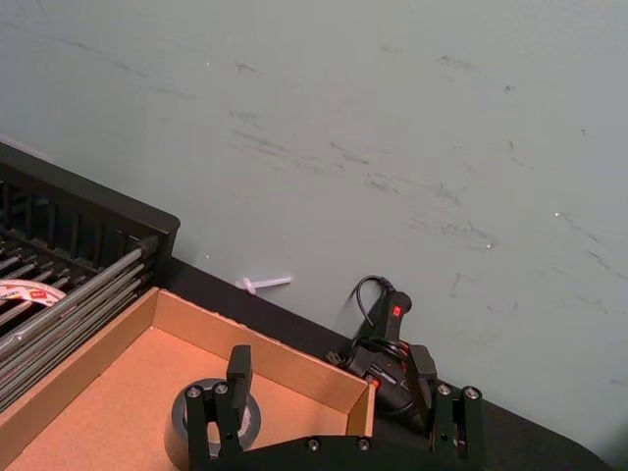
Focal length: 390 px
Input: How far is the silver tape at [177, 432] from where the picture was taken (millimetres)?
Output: 238 mm.
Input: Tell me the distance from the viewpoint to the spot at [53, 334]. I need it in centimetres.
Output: 22.6 cm.
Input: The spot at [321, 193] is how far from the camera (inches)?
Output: 15.1 in.
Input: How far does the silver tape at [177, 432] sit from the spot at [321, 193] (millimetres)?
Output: 238 mm.
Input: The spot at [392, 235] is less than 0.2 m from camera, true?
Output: No.
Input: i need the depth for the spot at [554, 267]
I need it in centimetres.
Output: 35.6 cm.
